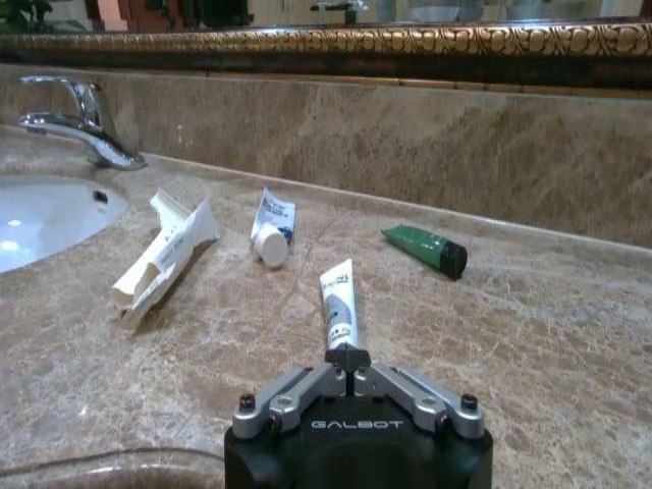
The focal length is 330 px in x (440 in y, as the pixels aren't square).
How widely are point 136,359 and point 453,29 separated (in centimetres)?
42.5

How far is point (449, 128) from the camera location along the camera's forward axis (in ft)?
1.435

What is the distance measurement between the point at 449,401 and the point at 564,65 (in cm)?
37.4

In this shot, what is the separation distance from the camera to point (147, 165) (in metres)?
0.641

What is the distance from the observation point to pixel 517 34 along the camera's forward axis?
14.60 inches

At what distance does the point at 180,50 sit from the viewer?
58.7 cm

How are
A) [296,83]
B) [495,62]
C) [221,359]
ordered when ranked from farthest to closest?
[296,83], [495,62], [221,359]

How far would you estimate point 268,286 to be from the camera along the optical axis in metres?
0.326

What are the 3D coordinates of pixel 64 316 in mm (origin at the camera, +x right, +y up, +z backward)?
(-231, -41, -288)

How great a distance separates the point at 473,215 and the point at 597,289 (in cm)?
15.7

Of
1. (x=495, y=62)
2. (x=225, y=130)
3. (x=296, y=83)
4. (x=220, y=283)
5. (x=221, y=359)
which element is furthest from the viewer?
(x=225, y=130)

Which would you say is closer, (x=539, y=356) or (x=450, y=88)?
(x=539, y=356)

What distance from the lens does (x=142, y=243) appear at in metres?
0.393

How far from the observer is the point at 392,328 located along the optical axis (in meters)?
0.282

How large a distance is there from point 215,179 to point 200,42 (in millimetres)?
176

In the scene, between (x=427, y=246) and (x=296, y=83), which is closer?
(x=427, y=246)

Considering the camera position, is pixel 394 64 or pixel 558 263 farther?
pixel 394 64

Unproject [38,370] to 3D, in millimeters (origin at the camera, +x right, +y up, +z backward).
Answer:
(-212, -64, -240)

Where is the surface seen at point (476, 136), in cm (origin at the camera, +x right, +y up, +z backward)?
(18.8, 11.3, -42.5)

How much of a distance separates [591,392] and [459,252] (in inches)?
5.33

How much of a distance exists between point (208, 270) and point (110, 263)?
0.367ft

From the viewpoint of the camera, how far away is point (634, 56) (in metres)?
0.337

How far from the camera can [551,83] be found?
37.8 cm
